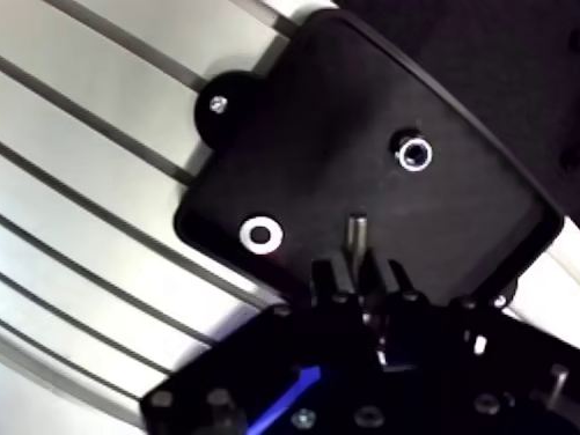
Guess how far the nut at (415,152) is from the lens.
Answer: 22.8 cm.
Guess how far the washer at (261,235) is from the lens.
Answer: 25.7 cm.
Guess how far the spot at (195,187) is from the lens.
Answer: 23.0 cm.
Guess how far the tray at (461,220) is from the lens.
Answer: 25.6 cm.
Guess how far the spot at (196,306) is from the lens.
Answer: 28.8 cm.
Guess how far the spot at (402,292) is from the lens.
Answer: 14.0 cm.
